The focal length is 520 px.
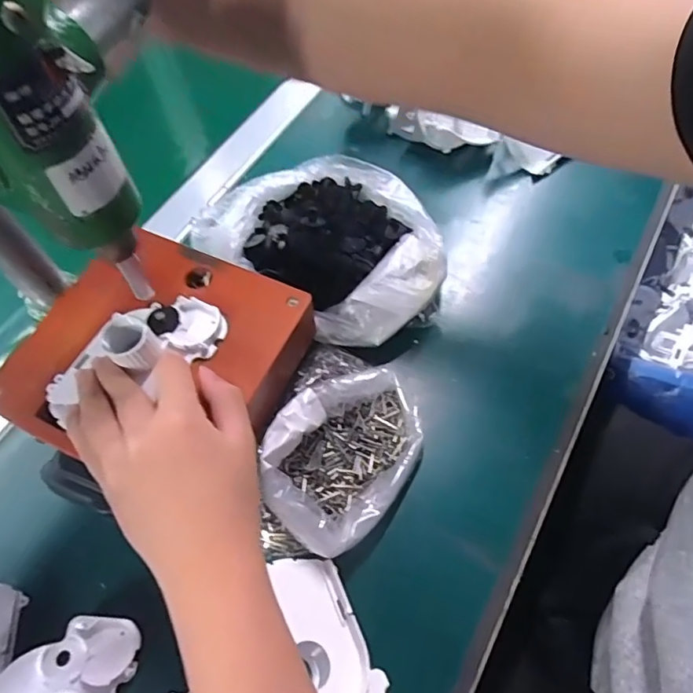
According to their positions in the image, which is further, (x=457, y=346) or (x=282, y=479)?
(x=457, y=346)

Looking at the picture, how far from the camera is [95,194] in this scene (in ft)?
0.706

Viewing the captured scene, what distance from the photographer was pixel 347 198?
0.446 m

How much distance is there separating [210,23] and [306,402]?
0.733 ft

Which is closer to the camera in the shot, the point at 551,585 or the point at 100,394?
the point at 100,394

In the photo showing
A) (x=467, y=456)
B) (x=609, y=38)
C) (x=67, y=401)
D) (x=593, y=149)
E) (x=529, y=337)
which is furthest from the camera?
(x=529, y=337)

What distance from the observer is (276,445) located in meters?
0.318

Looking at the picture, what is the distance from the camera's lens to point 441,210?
461 mm

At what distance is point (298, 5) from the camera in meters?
0.260

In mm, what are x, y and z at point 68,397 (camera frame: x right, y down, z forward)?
(-160, 29, 301)

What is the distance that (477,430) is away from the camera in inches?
14.59

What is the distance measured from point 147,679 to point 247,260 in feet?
0.907

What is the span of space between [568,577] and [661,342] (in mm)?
324

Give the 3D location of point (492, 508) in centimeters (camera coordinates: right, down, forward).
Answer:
(9.5, 10.6, 34.1)

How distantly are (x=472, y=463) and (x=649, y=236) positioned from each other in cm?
23.5

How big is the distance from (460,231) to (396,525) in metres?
0.248

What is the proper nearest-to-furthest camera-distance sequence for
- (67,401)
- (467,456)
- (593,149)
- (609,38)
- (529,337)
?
(609,38) < (593,149) < (67,401) < (467,456) < (529,337)

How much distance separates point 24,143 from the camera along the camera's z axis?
0.185 m

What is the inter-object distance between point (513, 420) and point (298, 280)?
0.609ft

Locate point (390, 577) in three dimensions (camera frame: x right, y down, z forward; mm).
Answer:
(27, 141, 320)

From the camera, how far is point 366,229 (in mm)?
422

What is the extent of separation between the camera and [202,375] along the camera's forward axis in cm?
29.9

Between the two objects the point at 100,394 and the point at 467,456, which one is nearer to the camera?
the point at 100,394
